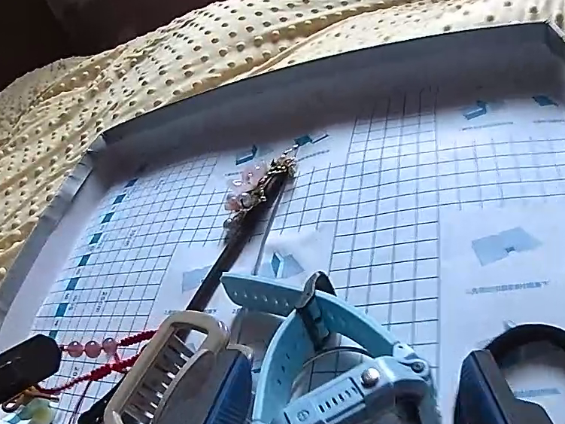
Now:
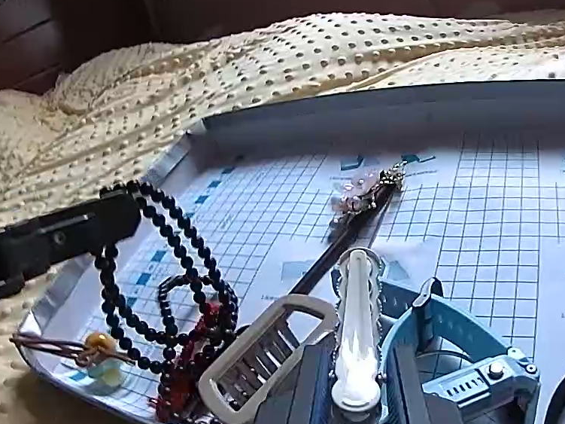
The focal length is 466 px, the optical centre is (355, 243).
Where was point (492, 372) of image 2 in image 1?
[366, 380]
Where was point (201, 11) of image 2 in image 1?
[112, 16]
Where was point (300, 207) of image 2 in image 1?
[198, 211]
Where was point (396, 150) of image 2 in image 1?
[289, 134]
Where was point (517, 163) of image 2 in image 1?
[413, 129]
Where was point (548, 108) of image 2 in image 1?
[442, 64]
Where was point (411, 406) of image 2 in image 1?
moved
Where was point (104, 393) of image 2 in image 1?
out of view
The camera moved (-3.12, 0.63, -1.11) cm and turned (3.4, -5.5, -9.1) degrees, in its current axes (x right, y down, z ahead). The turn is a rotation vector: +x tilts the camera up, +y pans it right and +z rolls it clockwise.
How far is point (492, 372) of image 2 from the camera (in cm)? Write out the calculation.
Same point in image 1: (366, 380)
Lens distortion: too large to triangulate
Estimated depth ≈ 12.5 cm
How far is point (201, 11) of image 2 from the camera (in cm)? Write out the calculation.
Same point in image 1: (112, 16)
Lens distortion: too large to triangulate
Estimated depth ≈ 127.3 cm
